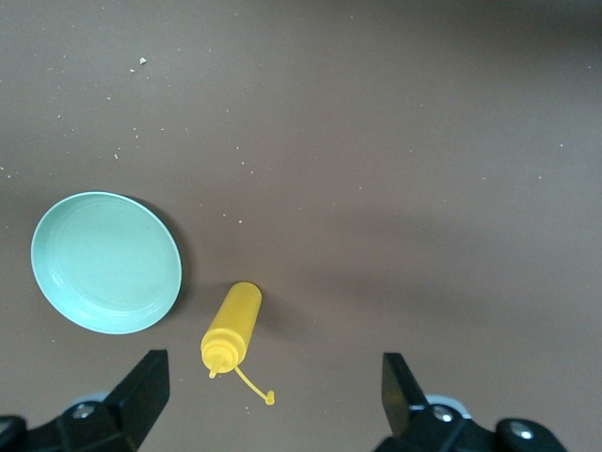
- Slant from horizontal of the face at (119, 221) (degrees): 4 degrees
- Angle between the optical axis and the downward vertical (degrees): 15 degrees
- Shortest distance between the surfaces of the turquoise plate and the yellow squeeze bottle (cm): 7 centimeters
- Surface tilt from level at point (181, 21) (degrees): 0 degrees
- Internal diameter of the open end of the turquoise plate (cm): 19 centimeters
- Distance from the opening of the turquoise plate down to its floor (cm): 2 centimeters
